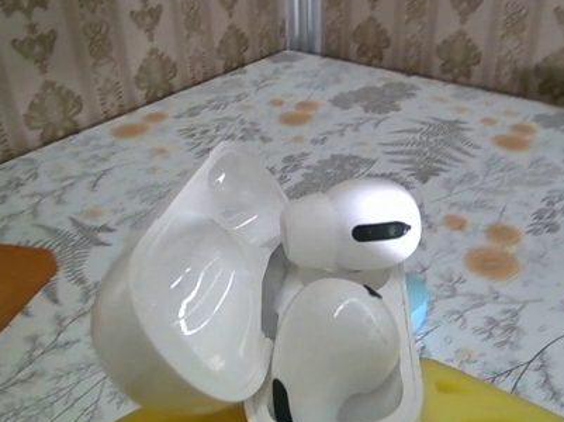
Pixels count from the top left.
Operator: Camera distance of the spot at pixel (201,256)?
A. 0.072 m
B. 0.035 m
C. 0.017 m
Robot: A
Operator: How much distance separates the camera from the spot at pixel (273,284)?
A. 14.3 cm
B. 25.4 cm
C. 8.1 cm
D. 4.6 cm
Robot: C
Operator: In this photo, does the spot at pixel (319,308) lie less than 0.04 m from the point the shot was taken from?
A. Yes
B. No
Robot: B
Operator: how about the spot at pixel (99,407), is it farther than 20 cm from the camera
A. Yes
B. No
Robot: A
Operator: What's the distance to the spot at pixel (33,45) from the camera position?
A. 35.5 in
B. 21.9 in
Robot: B
